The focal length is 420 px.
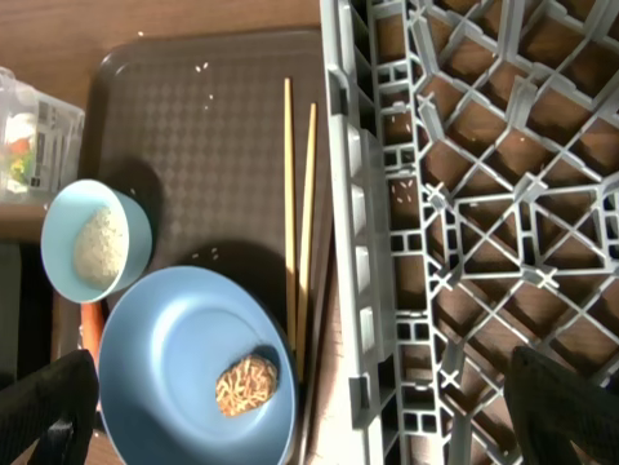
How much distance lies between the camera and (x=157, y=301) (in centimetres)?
39.2

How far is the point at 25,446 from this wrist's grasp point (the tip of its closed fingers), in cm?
5.3

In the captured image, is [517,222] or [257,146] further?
[257,146]

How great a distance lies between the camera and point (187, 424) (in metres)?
0.399

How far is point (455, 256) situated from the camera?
1.019ft

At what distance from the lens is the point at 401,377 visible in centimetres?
32.2

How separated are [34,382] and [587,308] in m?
0.309

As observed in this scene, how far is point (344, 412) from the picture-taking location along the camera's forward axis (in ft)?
1.144

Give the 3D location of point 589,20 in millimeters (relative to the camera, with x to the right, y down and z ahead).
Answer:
(183, -138, 272)

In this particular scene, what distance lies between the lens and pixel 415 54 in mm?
324

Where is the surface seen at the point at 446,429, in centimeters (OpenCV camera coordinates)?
(10.1, 14.5, 30.9)

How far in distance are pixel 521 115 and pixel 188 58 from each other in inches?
12.45

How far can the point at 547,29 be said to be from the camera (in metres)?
0.298

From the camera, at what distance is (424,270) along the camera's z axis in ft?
1.054

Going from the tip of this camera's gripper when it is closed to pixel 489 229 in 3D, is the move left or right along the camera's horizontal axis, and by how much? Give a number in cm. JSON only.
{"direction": "right", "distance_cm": 12.9}

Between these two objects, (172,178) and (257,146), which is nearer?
(257,146)

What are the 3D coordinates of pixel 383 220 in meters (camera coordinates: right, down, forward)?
(0.056, -0.009, 0.316)

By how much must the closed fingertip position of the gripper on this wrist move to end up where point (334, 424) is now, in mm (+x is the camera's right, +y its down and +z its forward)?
(23, 126, 256)

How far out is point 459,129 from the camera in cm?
32.0

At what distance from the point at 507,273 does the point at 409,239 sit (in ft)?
0.238

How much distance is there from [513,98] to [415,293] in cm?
15.5

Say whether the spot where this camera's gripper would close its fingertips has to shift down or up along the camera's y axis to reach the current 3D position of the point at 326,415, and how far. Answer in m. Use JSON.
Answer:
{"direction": "down", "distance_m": 0.120}

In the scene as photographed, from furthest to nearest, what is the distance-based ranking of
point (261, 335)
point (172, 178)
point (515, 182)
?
point (172, 178), point (261, 335), point (515, 182)

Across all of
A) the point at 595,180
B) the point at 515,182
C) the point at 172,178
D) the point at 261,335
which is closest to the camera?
the point at 595,180

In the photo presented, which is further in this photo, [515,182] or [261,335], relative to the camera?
[261,335]

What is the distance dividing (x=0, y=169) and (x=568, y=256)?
0.479 meters

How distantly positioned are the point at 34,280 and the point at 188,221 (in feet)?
0.680
